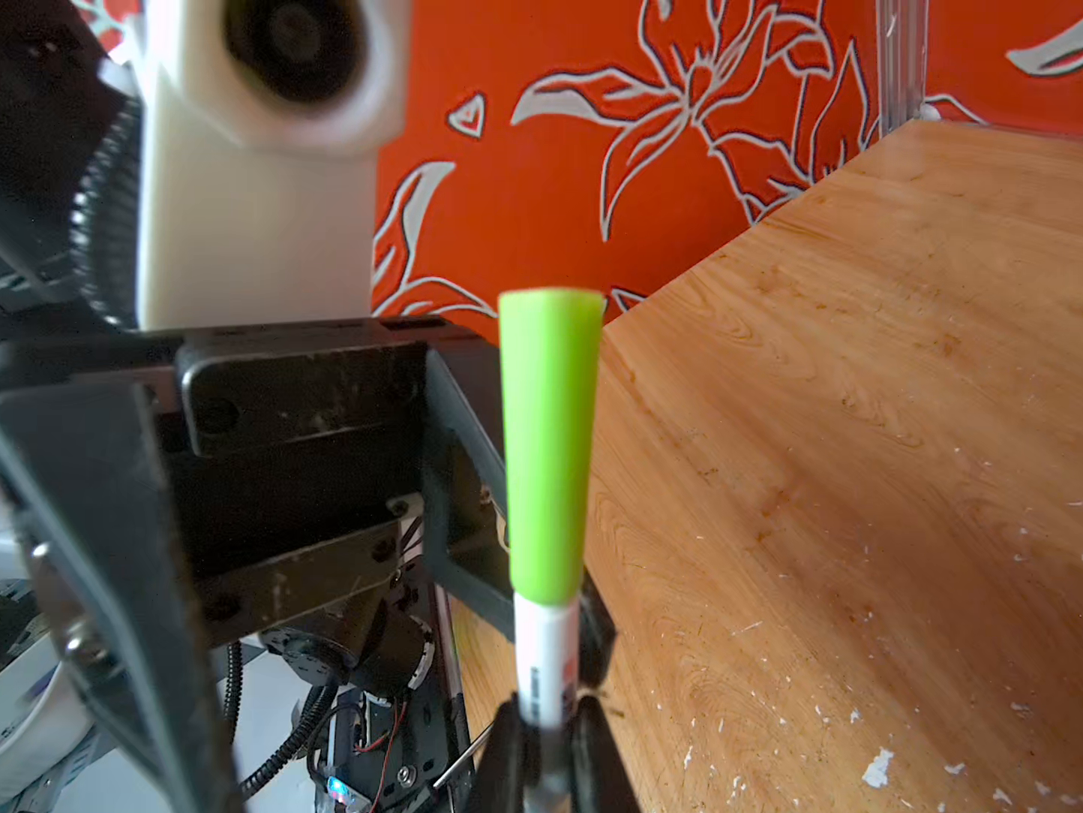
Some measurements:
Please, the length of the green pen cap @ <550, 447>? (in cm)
About 3.9 cm
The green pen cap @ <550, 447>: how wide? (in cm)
About 1.1 cm
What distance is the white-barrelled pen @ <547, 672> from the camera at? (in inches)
About 3.1 in
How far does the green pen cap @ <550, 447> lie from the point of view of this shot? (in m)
About 0.061 m
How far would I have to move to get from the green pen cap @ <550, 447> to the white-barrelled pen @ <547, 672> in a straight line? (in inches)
About 1.5 in
